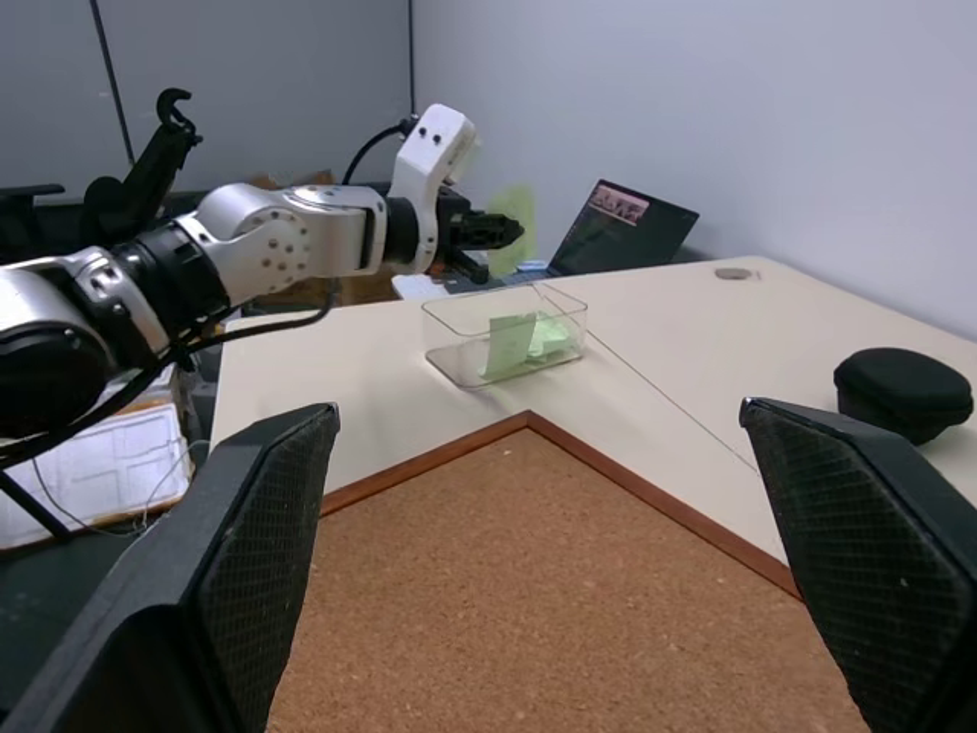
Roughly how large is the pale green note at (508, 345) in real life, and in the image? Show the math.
Physical size ~ 5.9 cm
Edges: (504, 376), (513, 317)
Size in pixels = sqrt((513 - 504)**2 + (376 - 317)**2) = 60 px
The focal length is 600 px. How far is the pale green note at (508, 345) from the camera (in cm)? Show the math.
Distance from the camera = focal length * physical size / size in pixels = 600 * 5.9 / 60 = 59.0 cm
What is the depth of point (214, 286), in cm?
35.0
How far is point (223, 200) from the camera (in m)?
0.356
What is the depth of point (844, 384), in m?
0.495
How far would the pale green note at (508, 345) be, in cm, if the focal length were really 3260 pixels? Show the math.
Distance from the camera = focal length * physical size / size in pixels = 3260 * 5.9 / 60 = 320.6 cm
